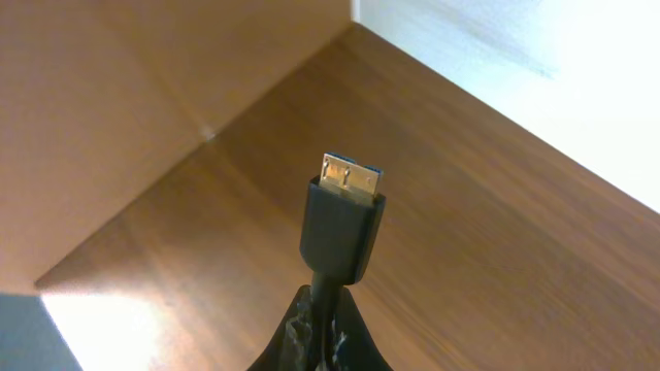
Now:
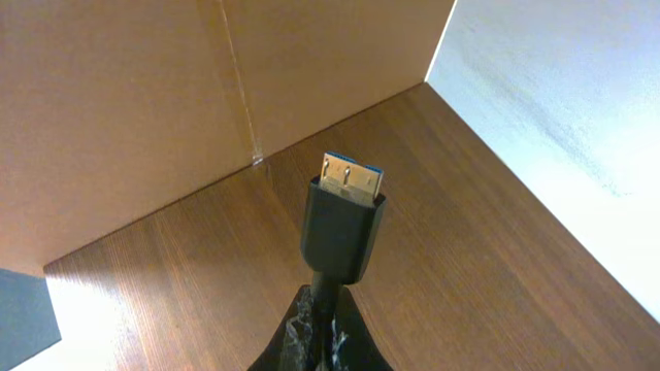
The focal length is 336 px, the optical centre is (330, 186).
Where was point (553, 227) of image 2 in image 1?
[504, 128]
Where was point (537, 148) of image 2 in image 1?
[470, 56]
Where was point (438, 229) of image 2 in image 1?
[394, 158]
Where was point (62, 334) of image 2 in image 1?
[66, 337]
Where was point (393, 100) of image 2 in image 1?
[329, 49]
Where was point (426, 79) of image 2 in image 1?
[357, 20]
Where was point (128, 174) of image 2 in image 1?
[81, 176]
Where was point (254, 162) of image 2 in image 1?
[206, 139]
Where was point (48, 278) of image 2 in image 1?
[42, 293]
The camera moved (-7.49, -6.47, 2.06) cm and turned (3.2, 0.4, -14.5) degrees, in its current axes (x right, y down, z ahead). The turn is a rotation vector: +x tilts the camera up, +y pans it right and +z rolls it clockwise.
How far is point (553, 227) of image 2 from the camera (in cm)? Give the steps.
In image 1: (504, 128)
Lens distortion: small
With the camera's turn undone = (504, 128) rotated by (-3.2, -0.4, 14.5) degrees = (507, 192)
Parallax in x = 507 − 553 = -46 px
Pixels from centre = 507 − 330 = 177 px
Depth = (focal length × move right − pixels from centre × move ahead) / parallax = (336 × (-7.49) − 177 × 2.06) / (-46) = (-2516.64 − 364.62) / (-46) = -2881.26 / (-46) = 62.6 cm
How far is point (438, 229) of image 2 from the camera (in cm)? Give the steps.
In image 1: (394, 158)
Lens distortion: small
With the camera's turn undone = (394, 158) rotated by (-3.2, -0.4, 14.5) degrees = (394, 193)
Parallax in x = 394 − 438 = -44 px
Pixels from centre = 394 − 330 = 64 px
Depth = (focal length × move right − pixels from centre × move ahead) / parallax = (336 × (-7.49) − 64 × 2.06) / (-44) = (-2516.64 − 131.84) / (-44) = -2648.48 / (-44) = 60.2 cm
